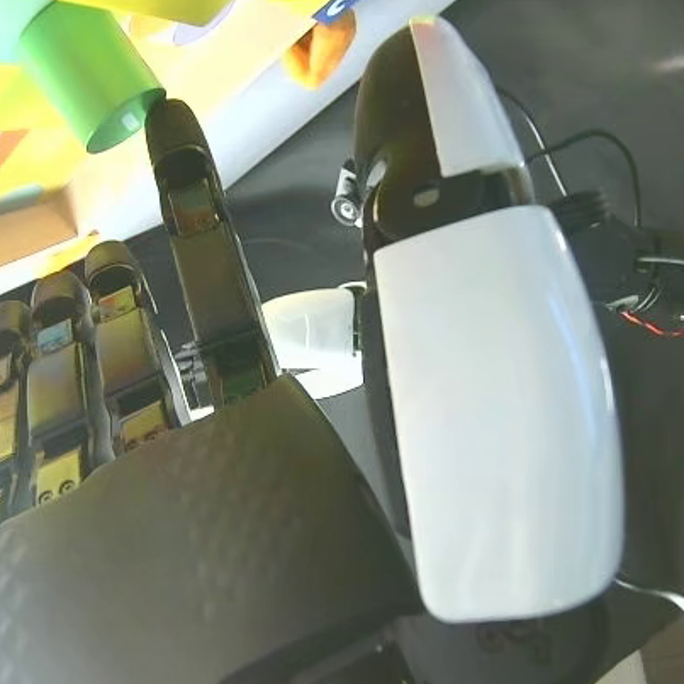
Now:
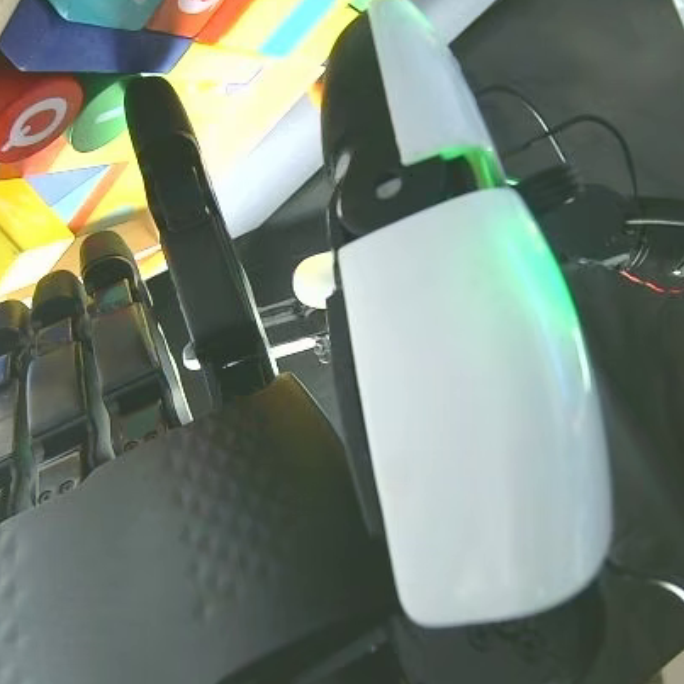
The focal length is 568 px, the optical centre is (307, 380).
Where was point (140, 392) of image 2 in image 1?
on the gripper
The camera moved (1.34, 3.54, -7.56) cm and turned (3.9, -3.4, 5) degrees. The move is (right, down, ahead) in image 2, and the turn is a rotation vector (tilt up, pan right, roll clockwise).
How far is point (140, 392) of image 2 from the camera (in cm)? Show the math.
Match in image 1: it moves with the camera, so can't triangulate
Depth by eye: about 10.7 cm
